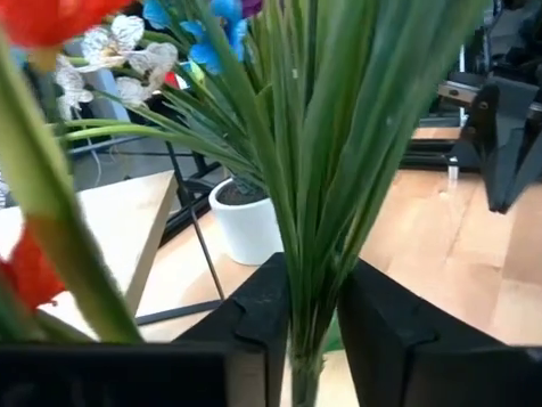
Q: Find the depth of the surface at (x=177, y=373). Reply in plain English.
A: From where the picture was taken, the surface at (x=177, y=373) is about 3.6 centimeters away.
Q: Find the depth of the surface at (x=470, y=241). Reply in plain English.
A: From where the picture was taken, the surface at (x=470, y=241) is about 32.9 centimeters away.
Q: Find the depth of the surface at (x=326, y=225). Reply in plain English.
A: From where the picture was taken, the surface at (x=326, y=225) is about 9.1 centimeters away.
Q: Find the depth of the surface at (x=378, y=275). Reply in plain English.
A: From where the picture was taken, the surface at (x=378, y=275) is about 8.9 centimeters away.
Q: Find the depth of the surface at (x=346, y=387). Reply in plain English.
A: From where the picture was taken, the surface at (x=346, y=387) is about 23.8 centimeters away.
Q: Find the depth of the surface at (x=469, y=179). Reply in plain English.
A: From where the picture was taken, the surface at (x=469, y=179) is about 41.8 centimeters away.
